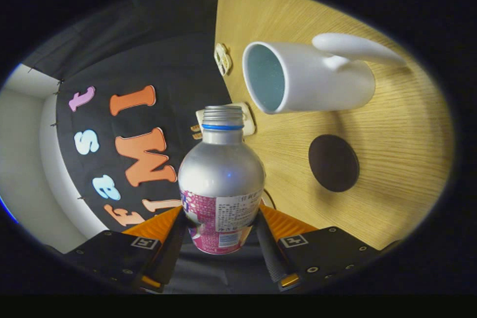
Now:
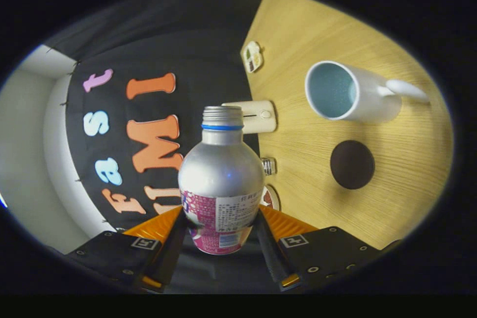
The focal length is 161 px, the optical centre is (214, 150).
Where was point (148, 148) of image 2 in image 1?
[139, 162]
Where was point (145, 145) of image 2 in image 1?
[136, 160]
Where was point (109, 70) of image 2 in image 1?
[91, 88]
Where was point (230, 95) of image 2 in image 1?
[211, 101]
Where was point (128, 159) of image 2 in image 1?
[122, 175]
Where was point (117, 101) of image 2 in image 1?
[102, 118]
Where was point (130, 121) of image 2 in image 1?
[117, 138]
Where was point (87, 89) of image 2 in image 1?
[73, 108]
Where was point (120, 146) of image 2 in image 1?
[112, 162]
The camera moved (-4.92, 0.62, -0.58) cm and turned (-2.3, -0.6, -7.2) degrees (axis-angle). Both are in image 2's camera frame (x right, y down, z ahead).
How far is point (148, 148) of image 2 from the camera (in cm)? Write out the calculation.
In image 1: (139, 162)
Lens distortion: too large to triangulate
Estimated depth ≈ 80.2 cm
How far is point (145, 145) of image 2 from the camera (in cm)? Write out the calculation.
In image 1: (136, 160)
Lens distortion: too large to triangulate
Estimated depth ≈ 79.9 cm
